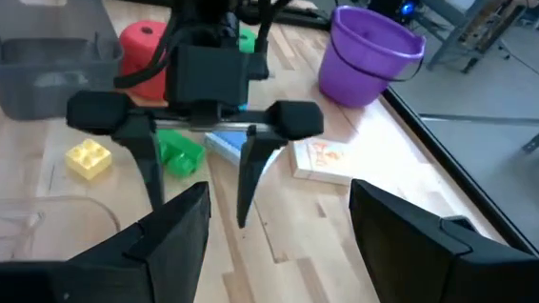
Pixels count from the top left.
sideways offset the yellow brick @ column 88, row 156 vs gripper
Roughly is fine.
0.19 m to the left

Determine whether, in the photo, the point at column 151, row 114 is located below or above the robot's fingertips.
above

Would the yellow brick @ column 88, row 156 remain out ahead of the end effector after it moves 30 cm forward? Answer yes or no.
no

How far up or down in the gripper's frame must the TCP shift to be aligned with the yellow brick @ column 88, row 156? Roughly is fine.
0.07 m down

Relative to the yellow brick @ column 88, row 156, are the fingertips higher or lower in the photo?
lower

